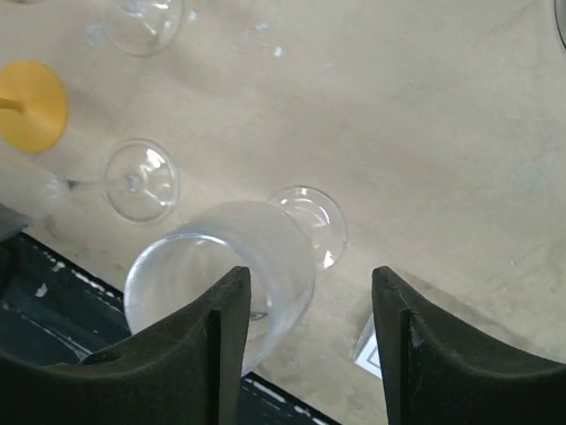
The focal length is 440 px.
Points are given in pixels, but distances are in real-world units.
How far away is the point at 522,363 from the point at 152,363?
5.8 centimetres

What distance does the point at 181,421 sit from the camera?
0.07 metres

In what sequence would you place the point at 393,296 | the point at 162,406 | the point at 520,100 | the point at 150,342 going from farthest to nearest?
the point at 520,100 → the point at 393,296 → the point at 150,342 → the point at 162,406

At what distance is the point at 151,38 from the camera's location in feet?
1.13

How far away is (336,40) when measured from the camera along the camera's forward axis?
1.013ft

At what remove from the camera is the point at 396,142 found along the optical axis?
1.002 feet

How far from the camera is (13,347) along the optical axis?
15.88 inches

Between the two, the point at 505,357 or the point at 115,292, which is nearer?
the point at 505,357

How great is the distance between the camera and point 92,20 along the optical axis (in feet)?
1.17

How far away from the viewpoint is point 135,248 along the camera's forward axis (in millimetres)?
368

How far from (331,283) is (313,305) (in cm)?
2.4

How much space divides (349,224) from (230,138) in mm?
111

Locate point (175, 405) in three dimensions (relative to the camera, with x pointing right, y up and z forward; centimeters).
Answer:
(-1.7, -3.1, 7.0)

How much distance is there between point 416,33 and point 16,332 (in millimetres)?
415

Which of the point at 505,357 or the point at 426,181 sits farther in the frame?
the point at 426,181

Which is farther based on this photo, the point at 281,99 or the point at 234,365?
the point at 281,99

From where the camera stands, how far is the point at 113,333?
0.38 metres

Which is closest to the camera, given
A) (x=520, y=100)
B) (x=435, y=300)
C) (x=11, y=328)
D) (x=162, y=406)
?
(x=162, y=406)

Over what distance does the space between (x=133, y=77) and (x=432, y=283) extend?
0.28 meters

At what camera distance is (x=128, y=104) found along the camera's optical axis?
0.36 m

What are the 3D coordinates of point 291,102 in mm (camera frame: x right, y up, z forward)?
(7, 80, 322)

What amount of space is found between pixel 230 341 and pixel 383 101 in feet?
0.78

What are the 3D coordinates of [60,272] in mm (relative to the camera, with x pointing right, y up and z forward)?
(-192, -52, 388)
